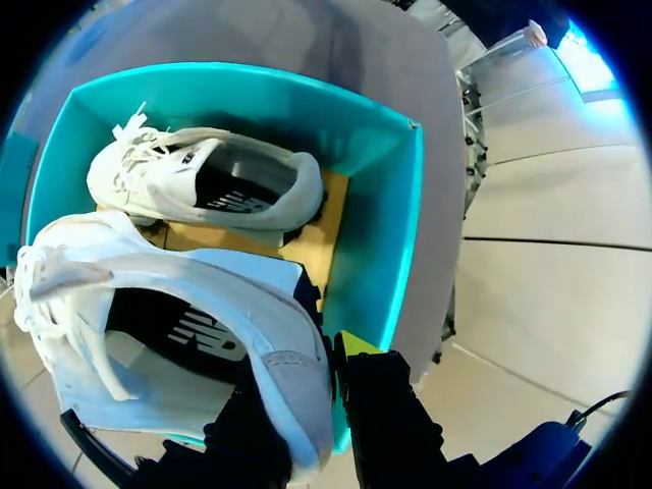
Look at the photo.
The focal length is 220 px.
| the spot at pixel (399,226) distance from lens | 15 cm. |
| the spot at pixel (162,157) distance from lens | 13 cm. |
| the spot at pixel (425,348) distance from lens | 33 cm. |
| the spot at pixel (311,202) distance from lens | 15 cm. |
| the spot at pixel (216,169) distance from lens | 19 cm. |
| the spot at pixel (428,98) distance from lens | 31 cm. |
